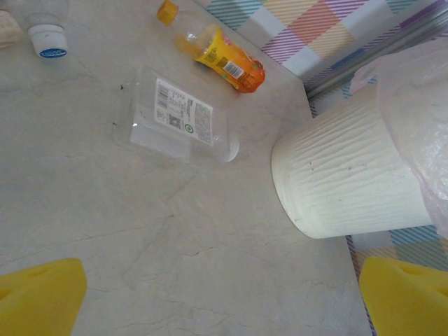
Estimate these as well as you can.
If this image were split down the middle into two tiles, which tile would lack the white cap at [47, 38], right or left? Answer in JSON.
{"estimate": "right"}

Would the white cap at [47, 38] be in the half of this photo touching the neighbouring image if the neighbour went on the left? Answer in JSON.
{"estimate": "yes"}

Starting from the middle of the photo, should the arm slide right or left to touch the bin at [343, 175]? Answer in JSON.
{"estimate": "right"}

